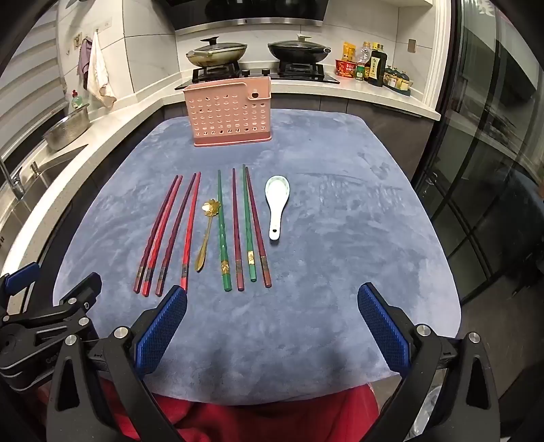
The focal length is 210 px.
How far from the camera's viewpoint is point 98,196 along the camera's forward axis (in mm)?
357

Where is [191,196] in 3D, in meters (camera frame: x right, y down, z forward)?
(-0.139, -0.055, 0.339)

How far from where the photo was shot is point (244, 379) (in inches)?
6.74

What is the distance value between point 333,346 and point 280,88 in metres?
0.842

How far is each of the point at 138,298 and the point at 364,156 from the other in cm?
50.2

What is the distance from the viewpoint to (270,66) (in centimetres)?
102.6

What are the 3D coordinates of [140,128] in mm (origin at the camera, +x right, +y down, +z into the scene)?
(-478, -363, 586)

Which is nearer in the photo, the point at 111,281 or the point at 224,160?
the point at 111,281

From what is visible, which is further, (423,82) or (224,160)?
(423,82)

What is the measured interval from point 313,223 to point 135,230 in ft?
0.936

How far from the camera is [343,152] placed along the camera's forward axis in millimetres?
430

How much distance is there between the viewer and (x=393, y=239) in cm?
27.9

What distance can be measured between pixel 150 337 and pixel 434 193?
1.315 metres

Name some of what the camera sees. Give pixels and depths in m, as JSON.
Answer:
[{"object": "white ceramic spoon", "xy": [277, 204], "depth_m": 0.311}, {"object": "pink perforated utensil holder", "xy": [231, 114], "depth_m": 0.394}, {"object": "gold spoon", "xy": [210, 208], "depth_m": 0.313}]

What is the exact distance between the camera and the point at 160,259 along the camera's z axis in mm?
262

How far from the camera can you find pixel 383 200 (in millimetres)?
333

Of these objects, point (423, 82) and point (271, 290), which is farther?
point (423, 82)

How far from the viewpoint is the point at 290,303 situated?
22.6cm
